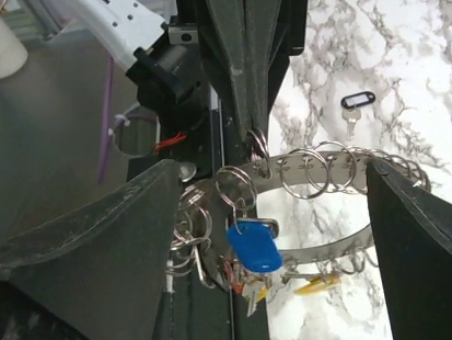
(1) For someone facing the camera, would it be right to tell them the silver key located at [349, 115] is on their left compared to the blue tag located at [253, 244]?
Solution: yes
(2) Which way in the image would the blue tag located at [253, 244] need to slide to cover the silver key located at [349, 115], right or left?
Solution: right
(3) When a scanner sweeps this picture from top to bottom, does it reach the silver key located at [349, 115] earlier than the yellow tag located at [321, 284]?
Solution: yes
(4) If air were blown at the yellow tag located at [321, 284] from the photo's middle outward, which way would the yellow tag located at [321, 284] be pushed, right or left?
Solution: right
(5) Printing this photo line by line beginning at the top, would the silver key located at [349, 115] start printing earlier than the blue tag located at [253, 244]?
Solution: yes
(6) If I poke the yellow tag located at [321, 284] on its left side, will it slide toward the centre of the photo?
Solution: no
